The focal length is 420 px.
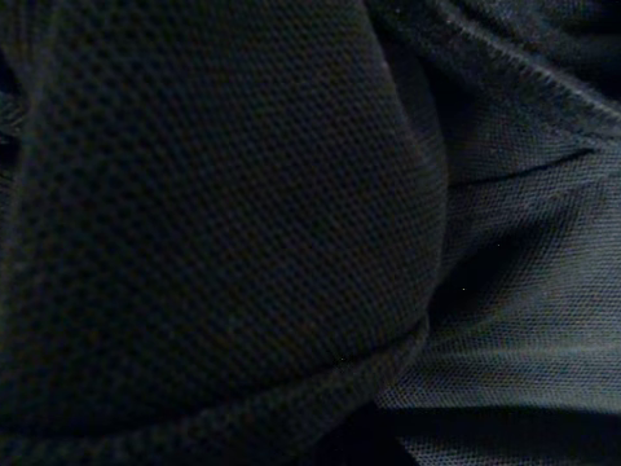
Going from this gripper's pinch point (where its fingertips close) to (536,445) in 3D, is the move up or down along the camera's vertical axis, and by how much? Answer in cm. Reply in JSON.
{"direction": "down", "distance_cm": 2.0}

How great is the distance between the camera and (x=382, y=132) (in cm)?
6.8

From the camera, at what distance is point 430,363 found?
0.10 meters

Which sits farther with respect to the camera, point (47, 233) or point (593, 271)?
point (593, 271)

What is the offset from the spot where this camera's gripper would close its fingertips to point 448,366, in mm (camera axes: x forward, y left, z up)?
(6, -33, 1)

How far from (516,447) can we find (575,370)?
24 mm

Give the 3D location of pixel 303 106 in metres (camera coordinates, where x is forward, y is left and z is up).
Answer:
(0.061, 0.001, 0.018)

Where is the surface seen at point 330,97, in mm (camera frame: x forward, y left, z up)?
(63, -3, 20)

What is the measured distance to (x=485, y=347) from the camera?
0.10 m

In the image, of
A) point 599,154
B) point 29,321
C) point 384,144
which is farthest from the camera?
point 599,154

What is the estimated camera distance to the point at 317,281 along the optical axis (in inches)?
2.44

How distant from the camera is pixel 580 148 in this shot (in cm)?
9.3

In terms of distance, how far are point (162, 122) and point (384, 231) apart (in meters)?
0.04

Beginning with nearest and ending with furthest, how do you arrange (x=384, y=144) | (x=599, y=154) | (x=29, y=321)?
1. (x=29, y=321)
2. (x=384, y=144)
3. (x=599, y=154)

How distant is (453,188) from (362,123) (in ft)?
0.13

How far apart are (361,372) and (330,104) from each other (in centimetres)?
4.1

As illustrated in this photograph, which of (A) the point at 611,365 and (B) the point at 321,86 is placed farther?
(A) the point at 611,365

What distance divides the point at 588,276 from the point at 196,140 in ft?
0.31

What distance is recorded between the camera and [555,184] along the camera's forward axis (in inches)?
3.72

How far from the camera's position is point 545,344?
10.1 centimetres

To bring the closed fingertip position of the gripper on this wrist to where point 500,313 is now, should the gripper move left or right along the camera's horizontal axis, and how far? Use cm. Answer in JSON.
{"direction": "right", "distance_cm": 4.4}

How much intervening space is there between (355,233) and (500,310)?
5.1 centimetres

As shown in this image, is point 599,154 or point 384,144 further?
point 599,154

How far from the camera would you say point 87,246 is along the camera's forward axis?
0.05 m

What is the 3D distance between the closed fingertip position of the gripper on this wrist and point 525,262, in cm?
5.7

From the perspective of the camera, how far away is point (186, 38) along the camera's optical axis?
0.167 ft

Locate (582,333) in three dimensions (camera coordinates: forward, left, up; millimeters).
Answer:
(101, -66, -24)
